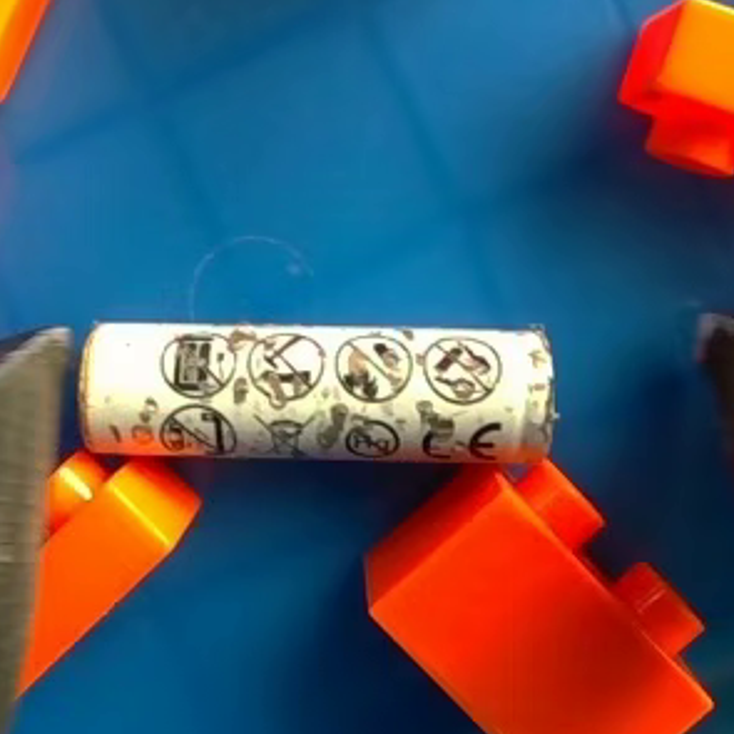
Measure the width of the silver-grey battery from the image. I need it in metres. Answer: 0.013
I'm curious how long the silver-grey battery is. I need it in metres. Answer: 0.047
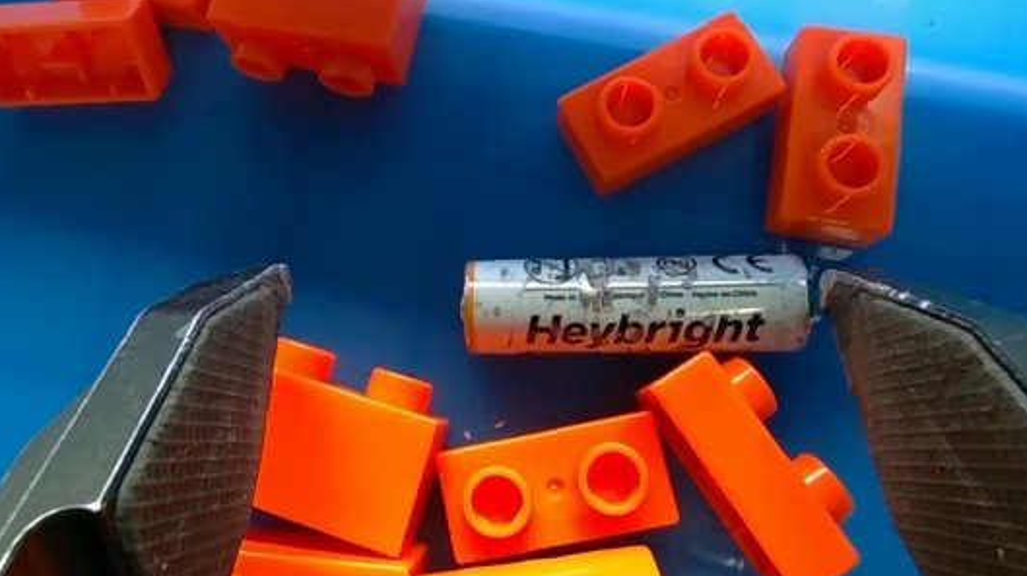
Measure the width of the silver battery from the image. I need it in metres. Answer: 0.014
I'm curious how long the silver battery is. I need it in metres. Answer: 0.052
